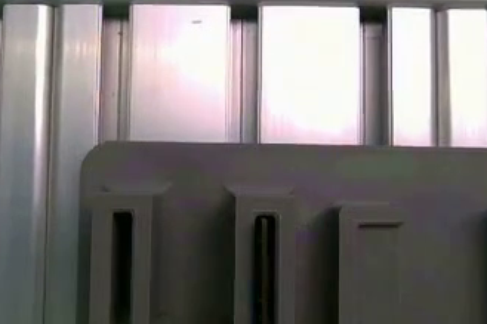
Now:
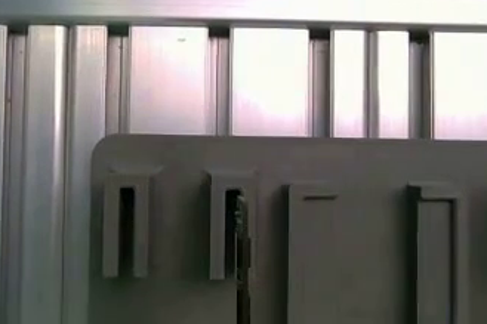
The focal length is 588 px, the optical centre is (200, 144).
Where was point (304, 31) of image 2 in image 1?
[353, 10]
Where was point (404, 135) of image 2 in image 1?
[485, 143]
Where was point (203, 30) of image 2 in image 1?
[224, 9]
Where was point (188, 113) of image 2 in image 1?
[206, 115]
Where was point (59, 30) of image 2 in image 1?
[43, 10]
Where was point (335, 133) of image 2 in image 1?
[395, 141]
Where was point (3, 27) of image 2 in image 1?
out of view
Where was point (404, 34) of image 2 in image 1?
[483, 14]
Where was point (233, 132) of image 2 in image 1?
[263, 139]
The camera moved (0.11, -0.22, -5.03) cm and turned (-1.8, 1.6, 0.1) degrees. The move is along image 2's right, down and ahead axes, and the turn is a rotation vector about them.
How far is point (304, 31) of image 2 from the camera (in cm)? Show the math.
Match in image 1: (353, 10)
Lens distortion: small
Corrected for the turn = (353, 10) rotated by (1.8, -1.6, -0.1) degrees = (336, -9)
Parallax in y = -9 - 31 = -40 px
Pixels from centre = -9 - 144 = -153 px
Depth = (focal length * move down - pixels from centre * move ahead) / parallax = (588 * (-0.22) - (-153) * (-5.03)) / (-40) = (-129.36 - 769.59) / (-40) = -898.95 / (-40) = 22.5 cm
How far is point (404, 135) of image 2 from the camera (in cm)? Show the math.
Match in image 1: (485, 143)
Lens distortion: small
Corrected for the turn = (485, 143) rotated by (1.8, -1.6, -0.1) degrees = (465, 124)
Parallax in x = 465 - 404 = 61 px
Pixels from centre = 465 - 200 = 265 px
Depth = (focal length * move right - pixels from centre * move ahead) / parallax = (588 * 0.11 - 265 * (-5.03)) / 61 = (64.68 - (-1332.95)) / 61 = 1397.63 / 61 = 22.9 cm
